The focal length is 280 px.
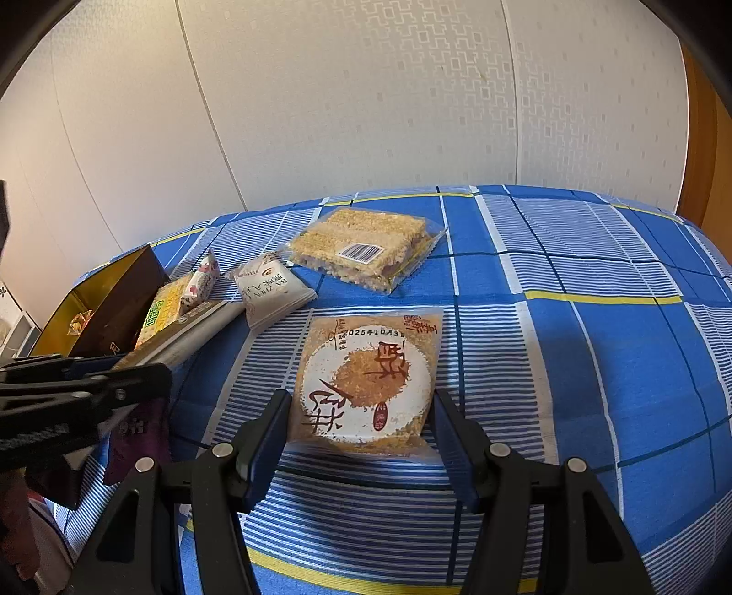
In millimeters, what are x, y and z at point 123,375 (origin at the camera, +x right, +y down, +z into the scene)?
(-113, 27, 98)

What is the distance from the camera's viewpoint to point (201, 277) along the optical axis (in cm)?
21.3

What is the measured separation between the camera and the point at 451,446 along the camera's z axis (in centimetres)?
8.5

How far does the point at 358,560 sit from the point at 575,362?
5.52 inches

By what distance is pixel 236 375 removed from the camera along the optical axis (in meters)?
0.159

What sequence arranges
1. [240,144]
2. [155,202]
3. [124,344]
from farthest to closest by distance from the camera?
[155,202], [240,144], [124,344]

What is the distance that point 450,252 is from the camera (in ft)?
0.654

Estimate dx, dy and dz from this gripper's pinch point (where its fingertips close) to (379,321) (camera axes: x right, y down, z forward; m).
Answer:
(0.008, -0.036, 0.008)

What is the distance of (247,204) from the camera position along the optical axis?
14.95 inches

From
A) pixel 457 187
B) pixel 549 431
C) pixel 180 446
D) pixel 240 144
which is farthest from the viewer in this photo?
pixel 240 144

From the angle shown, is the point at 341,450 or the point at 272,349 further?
the point at 272,349

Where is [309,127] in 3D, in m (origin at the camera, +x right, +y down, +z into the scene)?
(-0.063, -0.238, 0.287)

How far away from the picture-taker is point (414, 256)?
18.8 centimetres

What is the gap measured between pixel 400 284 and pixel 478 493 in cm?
14.3

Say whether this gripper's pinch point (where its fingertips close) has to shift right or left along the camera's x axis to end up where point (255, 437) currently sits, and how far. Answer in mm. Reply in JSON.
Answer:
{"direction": "left", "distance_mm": 35}

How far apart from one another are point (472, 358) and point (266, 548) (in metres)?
0.135

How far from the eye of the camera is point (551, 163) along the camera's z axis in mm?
261

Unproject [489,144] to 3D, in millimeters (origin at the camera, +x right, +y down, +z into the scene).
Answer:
(158, -213, 269)

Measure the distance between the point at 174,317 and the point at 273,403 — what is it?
5.69 inches

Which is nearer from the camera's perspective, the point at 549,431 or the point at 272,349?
the point at 549,431

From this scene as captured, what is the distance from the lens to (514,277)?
16.8 cm

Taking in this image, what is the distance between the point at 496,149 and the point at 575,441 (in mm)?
328

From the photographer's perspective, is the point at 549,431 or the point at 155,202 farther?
the point at 155,202

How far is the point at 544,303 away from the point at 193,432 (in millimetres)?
226

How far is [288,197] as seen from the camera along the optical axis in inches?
14.38

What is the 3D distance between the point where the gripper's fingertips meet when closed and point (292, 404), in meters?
0.034

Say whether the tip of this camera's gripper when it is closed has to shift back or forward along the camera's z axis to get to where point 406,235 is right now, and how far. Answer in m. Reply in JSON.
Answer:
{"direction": "forward", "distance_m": 0.058}
